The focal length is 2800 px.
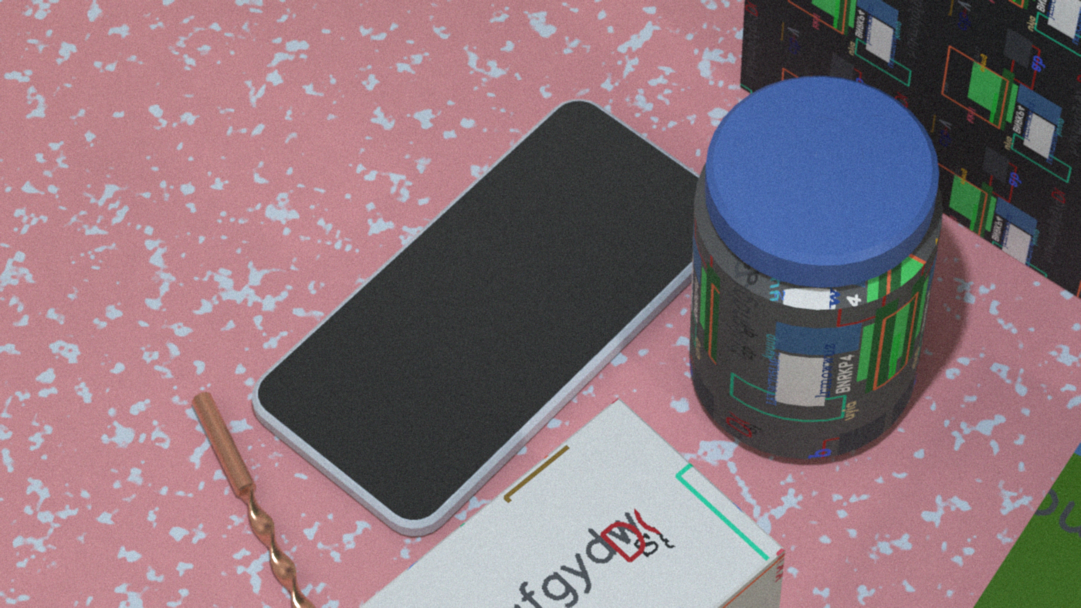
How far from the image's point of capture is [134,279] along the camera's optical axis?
35.22 inches

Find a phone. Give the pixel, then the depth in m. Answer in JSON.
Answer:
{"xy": [488, 318], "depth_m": 0.873}

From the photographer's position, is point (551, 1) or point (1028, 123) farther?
point (551, 1)

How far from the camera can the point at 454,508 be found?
0.842 m

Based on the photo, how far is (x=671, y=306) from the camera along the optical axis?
34.78 inches

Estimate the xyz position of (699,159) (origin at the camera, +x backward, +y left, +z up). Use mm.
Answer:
(-914, -52, 47)

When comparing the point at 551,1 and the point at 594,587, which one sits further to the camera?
the point at 551,1

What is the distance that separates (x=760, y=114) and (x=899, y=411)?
4.61 inches

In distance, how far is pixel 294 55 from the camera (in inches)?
37.06

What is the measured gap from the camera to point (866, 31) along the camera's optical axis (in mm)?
856

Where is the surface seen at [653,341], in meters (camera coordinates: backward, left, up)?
(-0.877, -0.035, -0.012)

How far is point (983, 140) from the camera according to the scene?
2.804ft

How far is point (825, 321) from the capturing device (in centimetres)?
78.0

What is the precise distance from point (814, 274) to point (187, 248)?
9.16 inches

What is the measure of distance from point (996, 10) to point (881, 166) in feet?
0.216

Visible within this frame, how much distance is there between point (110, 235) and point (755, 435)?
0.728ft

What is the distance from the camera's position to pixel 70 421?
86.7cm

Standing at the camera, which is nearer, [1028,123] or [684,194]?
[1028,123]
